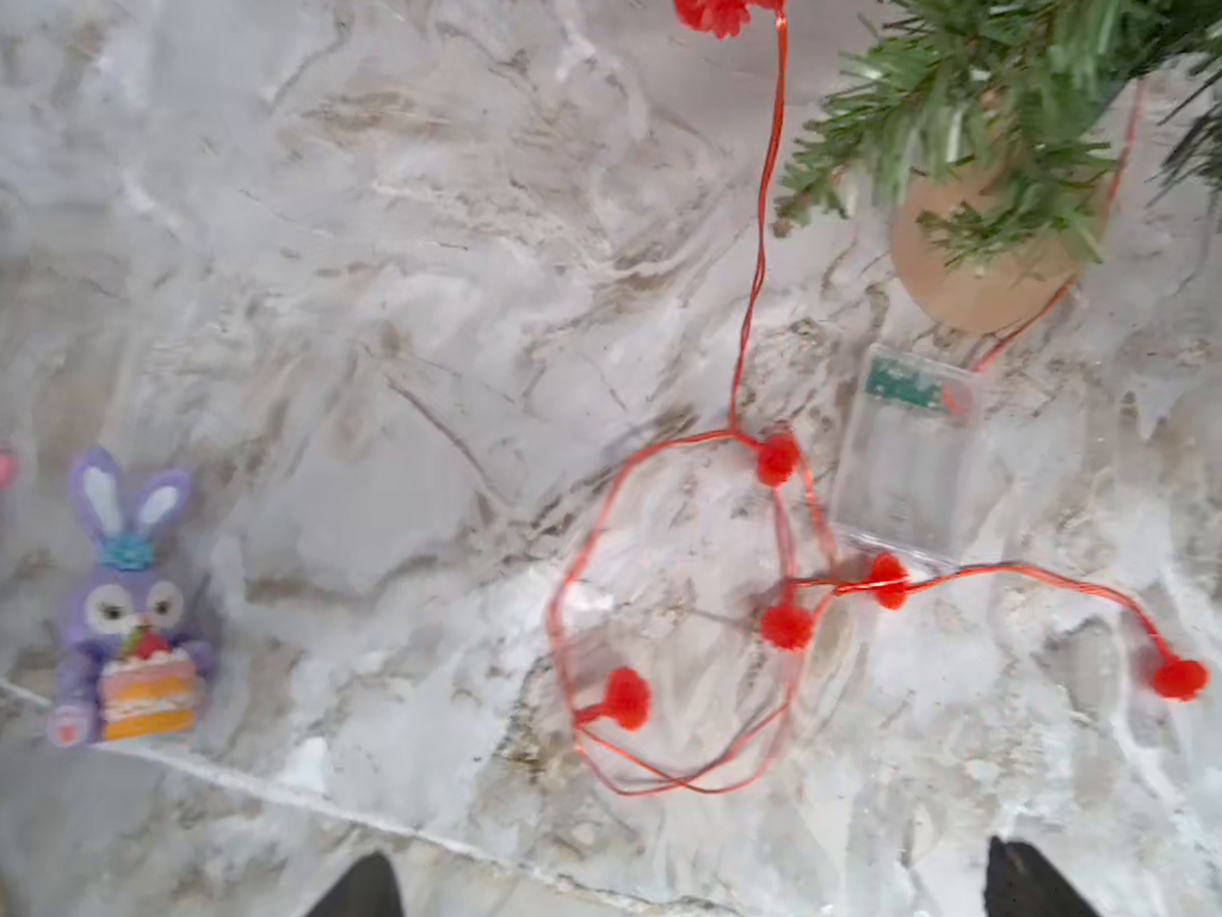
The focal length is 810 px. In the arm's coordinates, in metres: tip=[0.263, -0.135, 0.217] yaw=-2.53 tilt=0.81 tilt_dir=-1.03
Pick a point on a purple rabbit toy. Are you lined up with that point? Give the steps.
Purple rabbit toy: pixel (139, 665)
Where the gripper would land if it went straight down: (656, 790)
Error right in the picture ≈ -0.171 m
Error up in the picture ≈ 0.038 m
Picture right, in the arm's axes = (cos(yaw), sin(yaw)) = (cos(-2.53), sin(-2.53)) = (-0.819, -0.574)
Picture up, in the arm's axes = (-sin(yaw), cos(yaw)) = (0.574, -0.819)
Move = error right · picture right + error up · picture up = -0.171 · (-0.819, -0.574) + 0.038 · (0.574, -0.819) = (0.162, 0.067) m
Target = tip + move = (0.263, -0.135) + (0.162, 0.067) = (0.425, -0.068) m
Distance to move = √(0.162² + 0.067²) = 0.175 m
Lined up (within 0.02 m)? 0.175 ≥ 0.02, so no
